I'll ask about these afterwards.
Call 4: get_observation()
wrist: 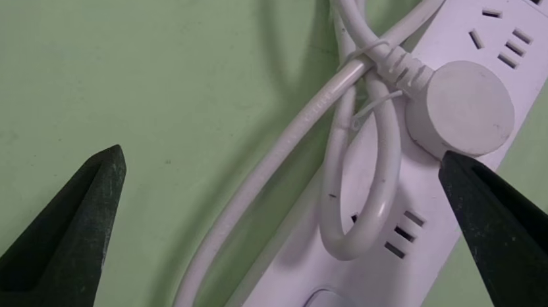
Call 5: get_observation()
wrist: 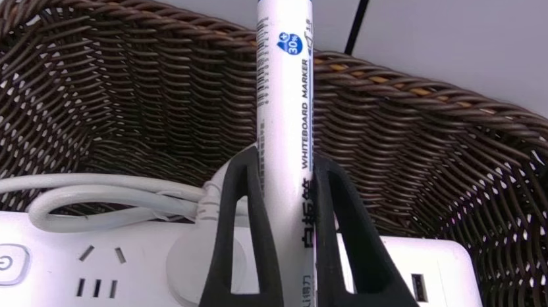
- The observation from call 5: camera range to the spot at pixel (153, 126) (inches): 11
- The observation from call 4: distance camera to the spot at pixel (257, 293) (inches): 5
